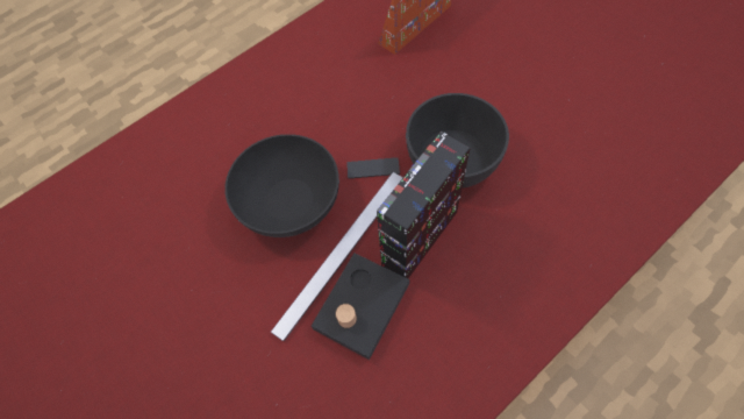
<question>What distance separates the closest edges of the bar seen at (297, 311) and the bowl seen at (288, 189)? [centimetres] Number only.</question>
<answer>3.6</answer>
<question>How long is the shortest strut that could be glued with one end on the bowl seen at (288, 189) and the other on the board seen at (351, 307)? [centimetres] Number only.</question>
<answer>5.7</answer>
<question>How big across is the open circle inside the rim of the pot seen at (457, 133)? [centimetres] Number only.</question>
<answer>12.6</answer>
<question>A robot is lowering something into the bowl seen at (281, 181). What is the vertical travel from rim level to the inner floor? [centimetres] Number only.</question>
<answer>4.9</answer>
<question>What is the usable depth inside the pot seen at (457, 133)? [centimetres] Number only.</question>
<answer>5.7</answer>
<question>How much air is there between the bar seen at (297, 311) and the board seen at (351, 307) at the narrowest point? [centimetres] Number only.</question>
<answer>0.9</answer>
